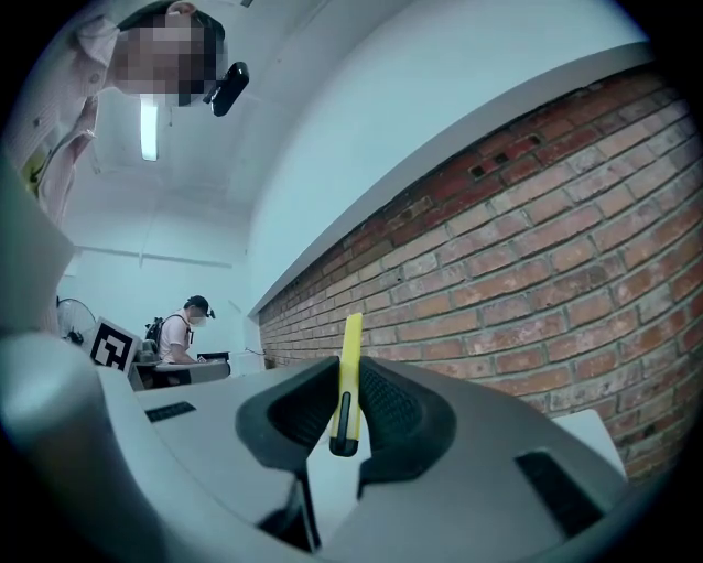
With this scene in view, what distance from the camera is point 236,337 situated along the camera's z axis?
1703mm

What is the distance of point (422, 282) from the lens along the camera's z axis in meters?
0.442

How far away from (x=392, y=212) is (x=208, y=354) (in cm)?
190.9

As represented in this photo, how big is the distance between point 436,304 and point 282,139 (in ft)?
7.137

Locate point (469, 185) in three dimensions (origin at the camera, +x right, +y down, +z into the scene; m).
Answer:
(0.312, -0.252, 0.342)

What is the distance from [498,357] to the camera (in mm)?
277

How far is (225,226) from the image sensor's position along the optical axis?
2038mm

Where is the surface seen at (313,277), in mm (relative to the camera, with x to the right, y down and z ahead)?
(-211, -24, 906)

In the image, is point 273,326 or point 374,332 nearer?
point 374,332

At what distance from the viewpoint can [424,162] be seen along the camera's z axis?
0.356 metres

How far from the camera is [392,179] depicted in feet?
1.336

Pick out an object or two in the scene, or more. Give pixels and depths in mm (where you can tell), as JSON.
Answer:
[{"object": "person", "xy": [190, 329]}, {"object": "brick wall", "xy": [573, 219]}, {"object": "yellow utility knife", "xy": [349, 355], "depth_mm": 111}]

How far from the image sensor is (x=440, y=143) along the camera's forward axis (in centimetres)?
29.9

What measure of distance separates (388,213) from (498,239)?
35.5 cm

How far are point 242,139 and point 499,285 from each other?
2405 mm

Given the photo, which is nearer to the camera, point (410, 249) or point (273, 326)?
point (410, 249)

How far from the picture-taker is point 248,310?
67.86 inches

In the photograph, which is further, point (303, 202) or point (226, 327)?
point (226, 327)
